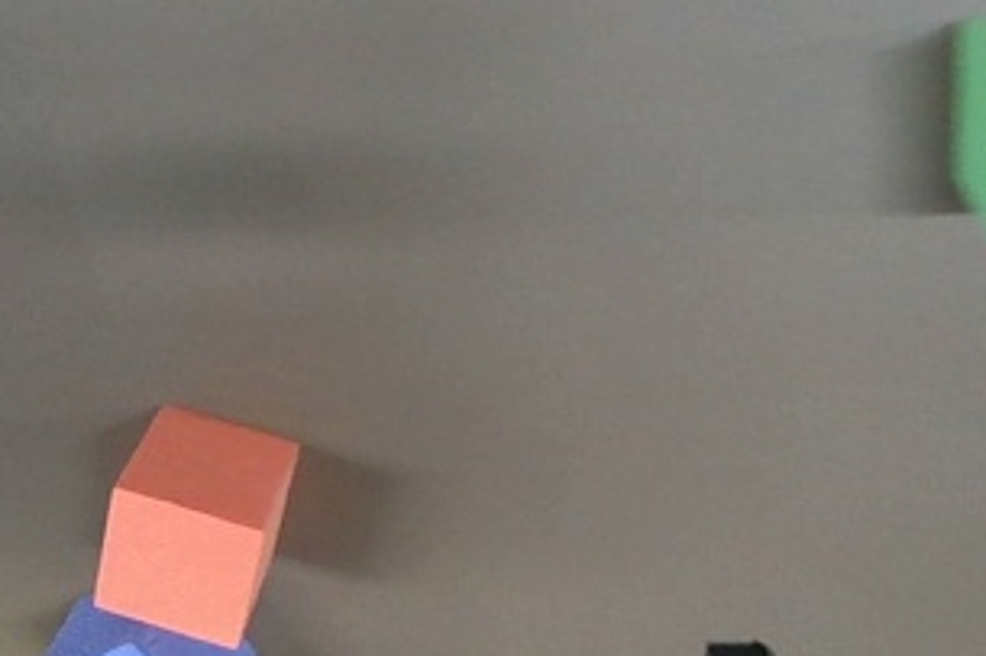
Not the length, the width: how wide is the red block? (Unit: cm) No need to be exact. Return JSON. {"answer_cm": 6}
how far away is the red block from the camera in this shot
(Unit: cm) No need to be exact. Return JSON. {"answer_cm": 47}
